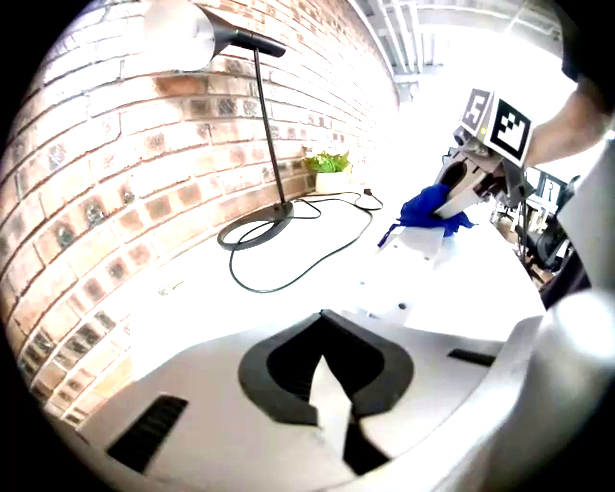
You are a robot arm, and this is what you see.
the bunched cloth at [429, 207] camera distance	177 millimeters.
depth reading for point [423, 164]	2333 millimeters.
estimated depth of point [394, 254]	145 millimeters.
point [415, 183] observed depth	2578 millimeters.
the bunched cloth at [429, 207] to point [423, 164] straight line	3233 millimeters.
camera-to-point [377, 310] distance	93 millimeters.
